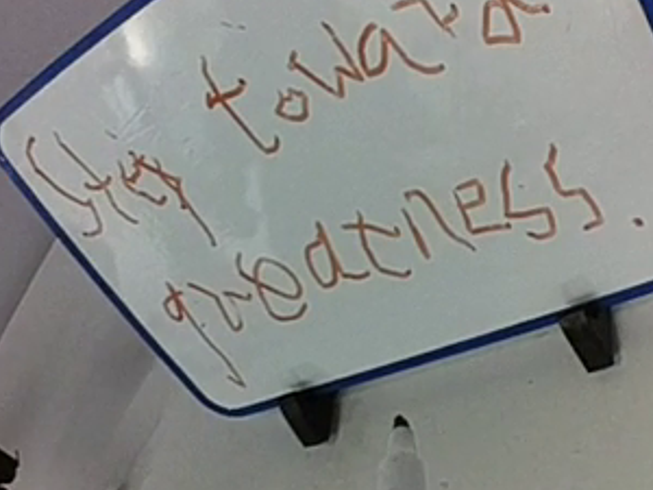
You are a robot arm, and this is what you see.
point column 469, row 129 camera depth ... 28.2 centimetres
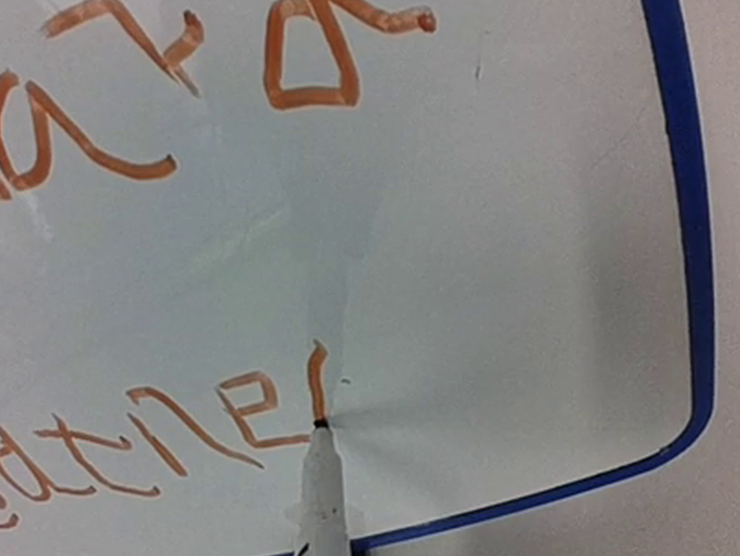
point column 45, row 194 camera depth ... 9.8 centimetres
